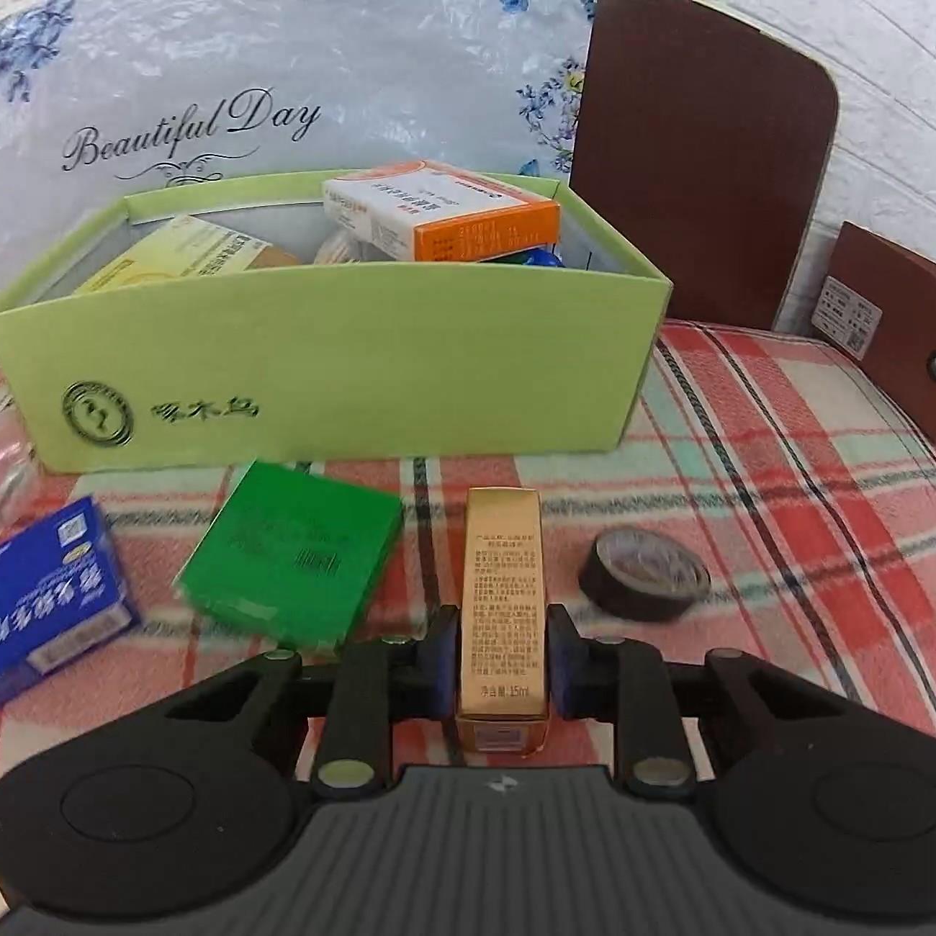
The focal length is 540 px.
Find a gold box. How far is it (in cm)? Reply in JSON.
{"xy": [503, 706], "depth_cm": 10.8}
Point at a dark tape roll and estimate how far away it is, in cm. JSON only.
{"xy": [639, 573], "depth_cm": 17.9}
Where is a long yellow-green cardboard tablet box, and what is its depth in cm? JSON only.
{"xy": [356, 358], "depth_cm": 18.3}
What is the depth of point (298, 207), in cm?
26.7
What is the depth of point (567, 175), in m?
0.29
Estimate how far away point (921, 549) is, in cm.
23.1
